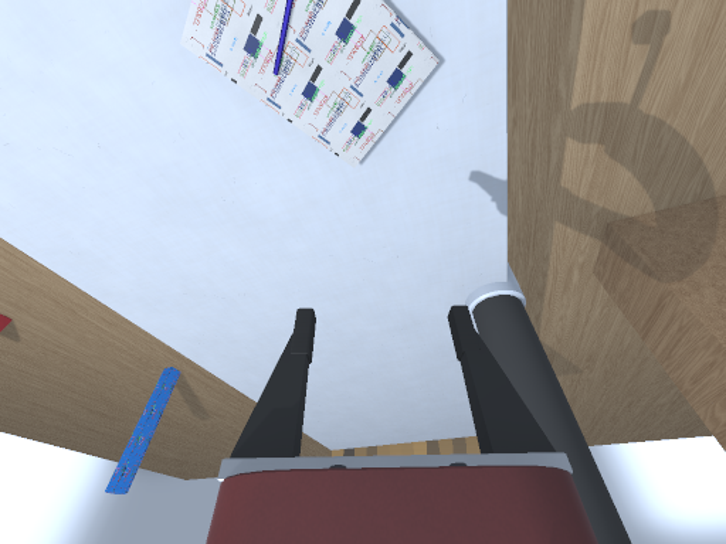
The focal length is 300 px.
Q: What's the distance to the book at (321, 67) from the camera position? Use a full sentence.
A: The distance between the lens and the book at (321, 67) is 25.3 cm.
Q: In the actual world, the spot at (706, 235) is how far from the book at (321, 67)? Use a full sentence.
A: The direct distance between the spot at (706, 235) and the book at (321, 67) works out to 143.2 cm.
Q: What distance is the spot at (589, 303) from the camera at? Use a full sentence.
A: Along the camera's viewing axis, the spot at (589, 303) is 157.3 cm out.
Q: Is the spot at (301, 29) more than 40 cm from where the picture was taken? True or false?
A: false
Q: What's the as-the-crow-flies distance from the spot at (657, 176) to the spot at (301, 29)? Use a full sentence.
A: The straight-line distance between the spot at (657, 176) and the spot at (301, 29) is 136.2 cm.
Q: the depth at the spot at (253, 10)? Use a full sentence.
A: The picture puts the spot at (253, 10) at a depth of 22.7 cm.
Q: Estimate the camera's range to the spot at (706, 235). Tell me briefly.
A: The depth of the spot at (706, 235) is 102.6 cm.
